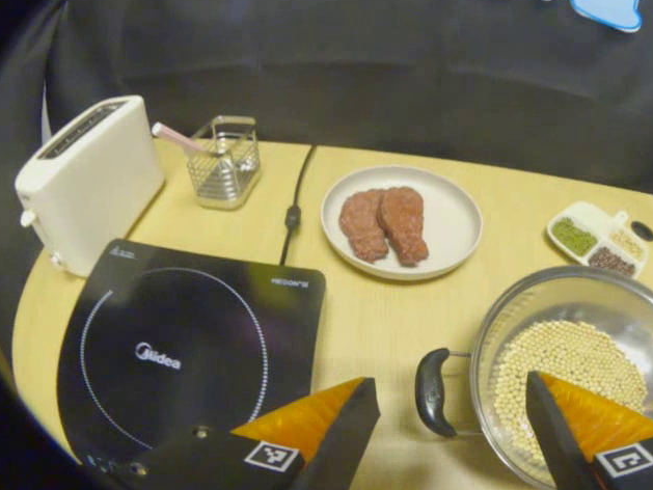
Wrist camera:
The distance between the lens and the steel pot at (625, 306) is 9.8 in.
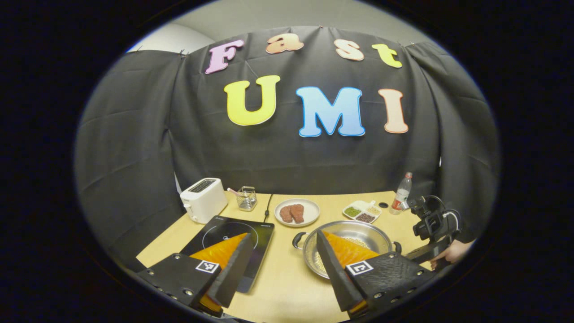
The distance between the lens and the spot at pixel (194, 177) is 36.8 in.
